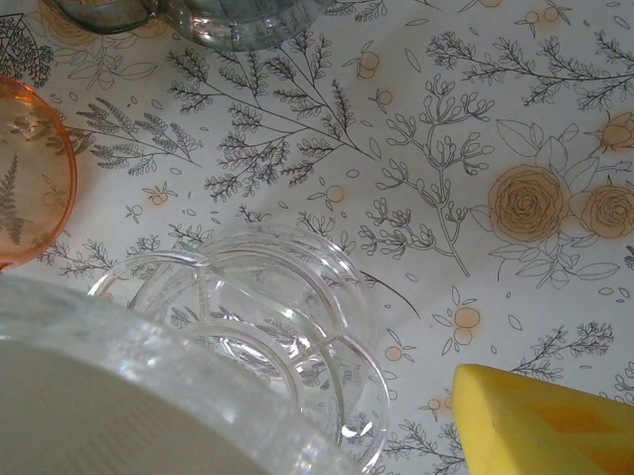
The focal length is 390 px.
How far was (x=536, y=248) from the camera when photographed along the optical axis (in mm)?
195

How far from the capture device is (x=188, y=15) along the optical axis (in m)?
0.17

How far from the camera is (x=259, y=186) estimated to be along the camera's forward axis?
206mm

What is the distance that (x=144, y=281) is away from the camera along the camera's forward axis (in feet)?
0.70

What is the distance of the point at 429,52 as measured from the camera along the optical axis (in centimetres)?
19.4

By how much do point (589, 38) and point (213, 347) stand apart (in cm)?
24.9

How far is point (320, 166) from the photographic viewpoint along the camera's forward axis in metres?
0.20

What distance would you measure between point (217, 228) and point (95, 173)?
75mm

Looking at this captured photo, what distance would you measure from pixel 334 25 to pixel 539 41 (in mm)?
102

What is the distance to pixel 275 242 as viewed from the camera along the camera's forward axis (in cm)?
20.6

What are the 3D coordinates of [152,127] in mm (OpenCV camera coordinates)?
(-89, -59, 209)

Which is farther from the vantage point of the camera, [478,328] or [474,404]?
[478,328]

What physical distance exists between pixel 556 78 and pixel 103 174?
0.793 feet

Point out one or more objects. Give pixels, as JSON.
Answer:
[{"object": "clear glass vessel", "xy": [247, 17]}]

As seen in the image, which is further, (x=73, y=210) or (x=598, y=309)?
(x=73, y=210)

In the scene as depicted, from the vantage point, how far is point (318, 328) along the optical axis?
20.4 cm

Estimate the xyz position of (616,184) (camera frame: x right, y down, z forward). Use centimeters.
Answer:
(14.9, -2.6, 19.0)
